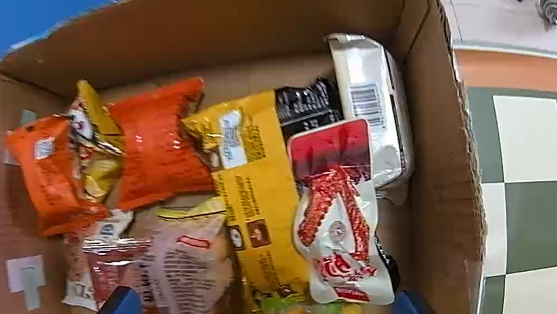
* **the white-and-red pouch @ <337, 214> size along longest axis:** 111 millimeters
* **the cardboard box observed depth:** 222 millimeters
